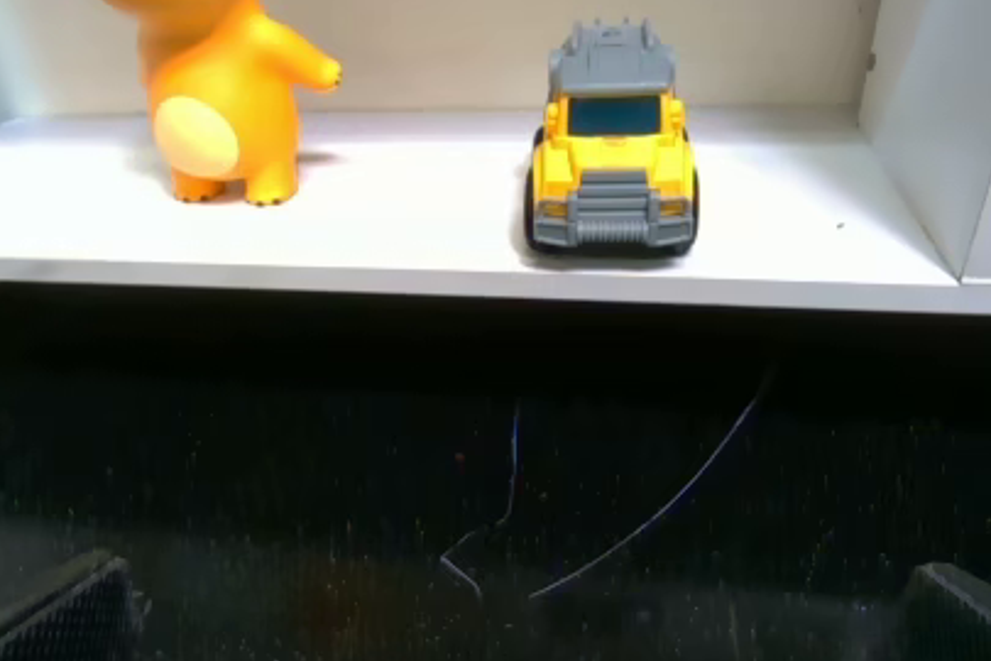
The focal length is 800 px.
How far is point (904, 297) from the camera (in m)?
0.275
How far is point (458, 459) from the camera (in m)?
0.348
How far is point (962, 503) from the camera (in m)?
0.304
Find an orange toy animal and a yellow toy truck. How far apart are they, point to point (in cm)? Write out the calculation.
Orange toy animal: at (226, 62), depth ~ 32.6 cm
Yellow toy truck: at (612, 204), depth ~ 26.9 cm
Gap across the image ~ 16.5 cm
Depth gap = 32.6 - 26.9 = 5.7 cm
Distance = sqrt(gap across the image**2 + depth gap**2) = sqrt(16.5**2 + 5.7**2) = 17.5 cm
